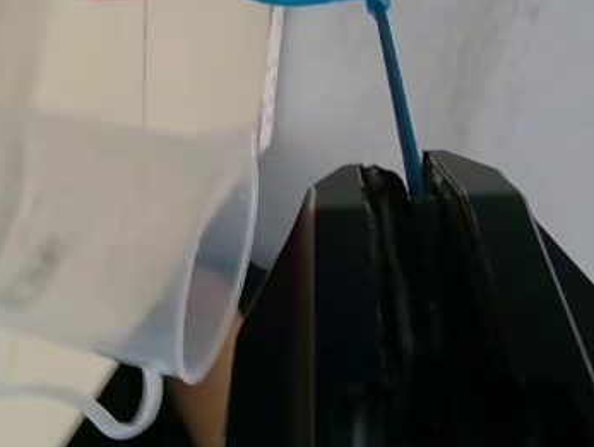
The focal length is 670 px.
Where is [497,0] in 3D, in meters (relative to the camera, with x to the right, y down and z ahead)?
(0.196, -0.217, 0.634)

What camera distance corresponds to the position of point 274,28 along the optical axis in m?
0.674

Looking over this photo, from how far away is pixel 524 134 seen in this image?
697 millimetres

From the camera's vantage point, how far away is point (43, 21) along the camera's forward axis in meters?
0.278

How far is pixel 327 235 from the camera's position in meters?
0.071

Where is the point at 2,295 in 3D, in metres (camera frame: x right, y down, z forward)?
(-0.097, 0.024, 0.227)

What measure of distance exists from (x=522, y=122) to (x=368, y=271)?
2.214 feet

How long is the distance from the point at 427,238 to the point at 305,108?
2.196 ft

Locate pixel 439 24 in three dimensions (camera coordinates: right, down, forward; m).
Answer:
(0.144, -0.200, 0.660)

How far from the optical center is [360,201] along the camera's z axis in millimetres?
76

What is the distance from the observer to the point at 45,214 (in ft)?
0.740

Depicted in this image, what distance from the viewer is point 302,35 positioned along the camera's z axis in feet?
2.270

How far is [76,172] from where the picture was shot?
0.230 m

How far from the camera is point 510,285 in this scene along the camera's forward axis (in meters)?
0.062

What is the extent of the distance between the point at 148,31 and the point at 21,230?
0.190 meters
